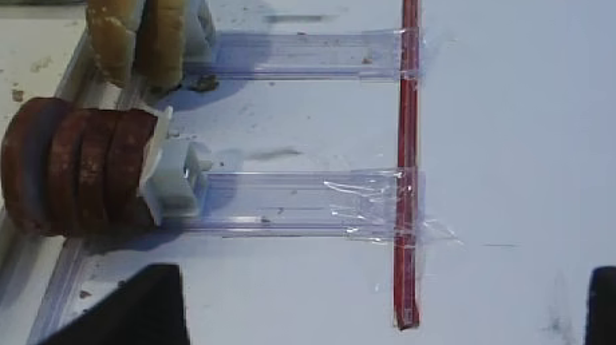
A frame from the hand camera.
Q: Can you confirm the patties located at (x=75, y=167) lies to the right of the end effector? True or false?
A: false
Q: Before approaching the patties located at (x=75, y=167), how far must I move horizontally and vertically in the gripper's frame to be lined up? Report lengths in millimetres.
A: It's 137 mm left and 47 mm down in the gripper's frame.
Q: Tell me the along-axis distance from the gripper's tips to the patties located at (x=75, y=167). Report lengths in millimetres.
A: 168 mm in the pointing direction.
